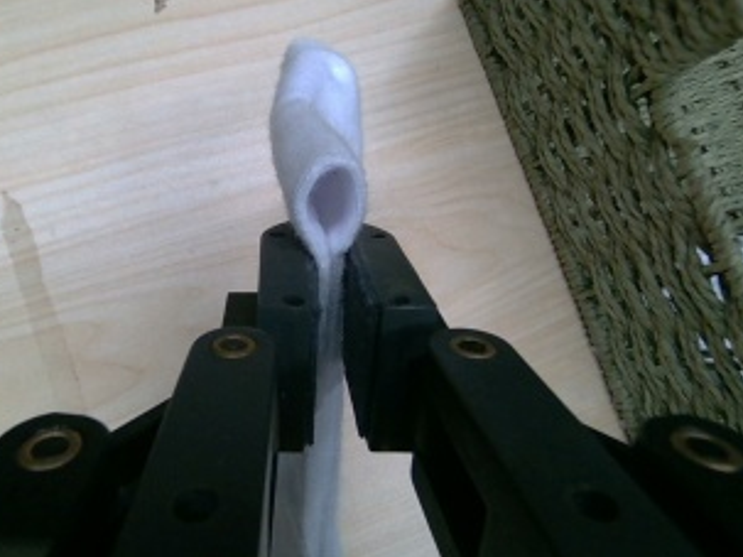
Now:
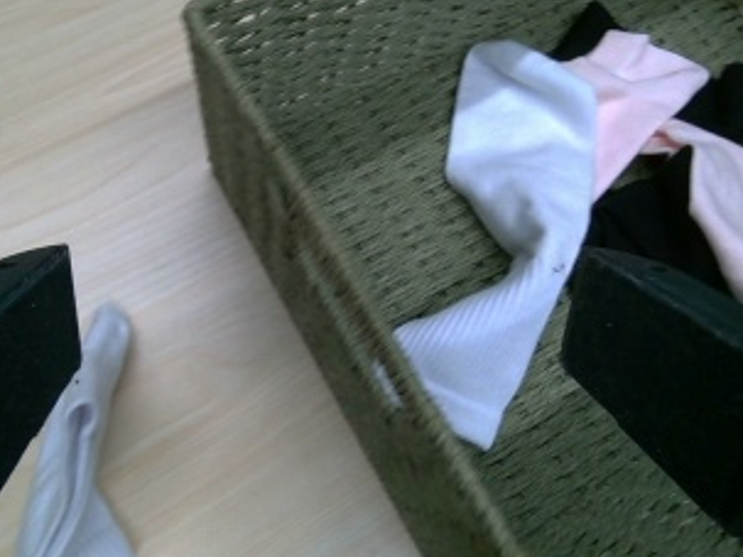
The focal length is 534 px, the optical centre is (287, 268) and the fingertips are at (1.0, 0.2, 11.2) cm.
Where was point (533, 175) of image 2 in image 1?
out of view
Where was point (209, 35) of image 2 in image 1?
out of view
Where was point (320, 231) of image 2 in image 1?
out of view
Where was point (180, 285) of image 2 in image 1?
[403, 137]
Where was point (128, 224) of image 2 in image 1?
[344, 44]
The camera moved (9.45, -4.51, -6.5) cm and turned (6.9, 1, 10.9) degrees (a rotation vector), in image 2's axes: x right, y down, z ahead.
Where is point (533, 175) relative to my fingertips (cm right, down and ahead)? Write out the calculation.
In image 1: out of view, so can't triangulate
Depth by eye ≈ 28.1 cm
Right of the camera = (x - centre x) × depth / focal length = (533 - 287) × 28.1 / 534 = 12.9 cm
Down from the camera = (y - centre y) × depth / focal length = (175 - 268) × 28.1 / 534 = -4.9 cm
Offset = (right, down, depth) - fingertips = (12.9, -4.9, 28.1) - (1.0, 0.2, 11.2) = (11.9, -5.1, 16.9) cm
If I closed now, would that point be between the fingertips? no
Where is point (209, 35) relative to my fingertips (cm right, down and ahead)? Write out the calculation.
In image 1: out of view, so can't triangulate
Depth by eye ≈ 19.9 cm
Right of the camera = (x - centre x) × depth / focal length = (209 - 287) × 19.9 / 534 = -2.9 cm
Down from the camera = (y - centre y) × depth / focal length = (35 - 268) × 19.9 / 534 = -8.7 cm
Offset = (right, down, depth) - fingertips = (-2.9, -8.7, 19.9) - (1.0, 0.2, 11.2) = (-3.9, -8.9, 8.7) cm
If I closed now, would that point be between the fingertips? no
